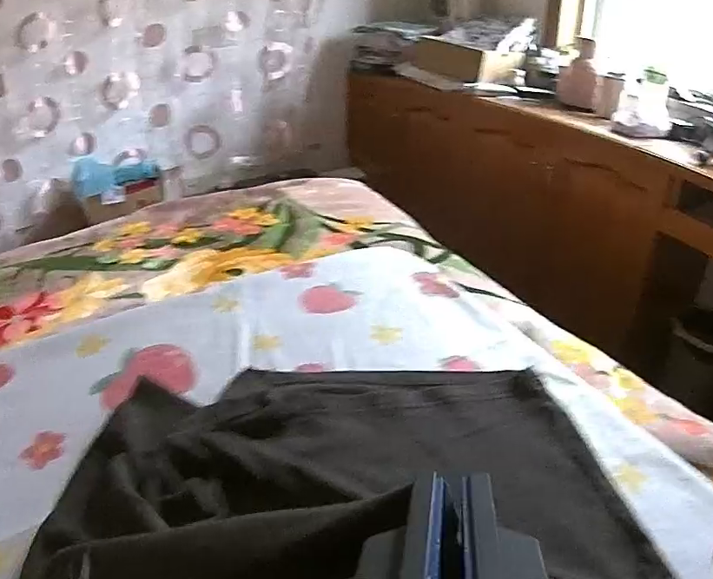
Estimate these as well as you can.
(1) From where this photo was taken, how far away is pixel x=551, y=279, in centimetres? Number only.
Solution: 153.2
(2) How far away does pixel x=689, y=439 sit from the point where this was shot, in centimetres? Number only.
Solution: 60.5
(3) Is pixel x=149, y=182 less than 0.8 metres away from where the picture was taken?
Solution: nope
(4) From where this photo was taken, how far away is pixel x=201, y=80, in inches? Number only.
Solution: 74.9
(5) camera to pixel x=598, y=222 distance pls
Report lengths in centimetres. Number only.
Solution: 132.8
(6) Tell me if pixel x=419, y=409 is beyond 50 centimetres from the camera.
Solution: nope
